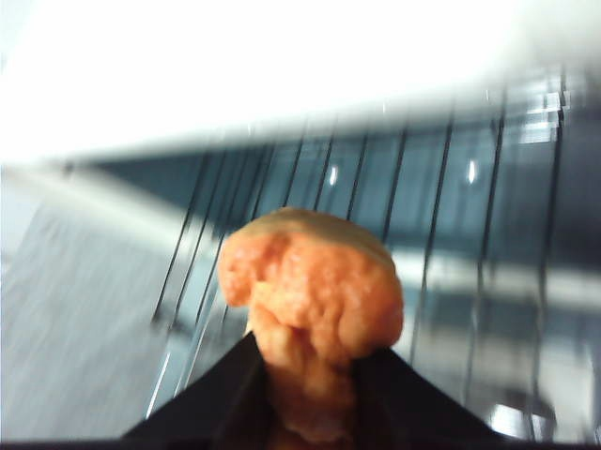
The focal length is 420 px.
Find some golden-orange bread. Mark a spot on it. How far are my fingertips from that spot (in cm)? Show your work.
Where the fingertips would meet: pixel (311, 325), depth ~ 12.3 cm
Golden-orange bread: pixel (315, 278), depth ~ 8.9 cm
Forward = object depth - fingertip depth = 8.9 - 12.3 = -3.4 cm
Right of the fingertips ~ 0.1 cm
Down from the fingertips ~ -1.8 cm
Total distance = sqrt(forward**2 + right**2 + down**2) = sqrt((-3.4)**2 + 0.1**2 + (-1.8)**2) = 3.8 cm
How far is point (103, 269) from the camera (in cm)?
49.4
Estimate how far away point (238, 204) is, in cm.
33.1
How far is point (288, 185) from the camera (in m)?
0.32
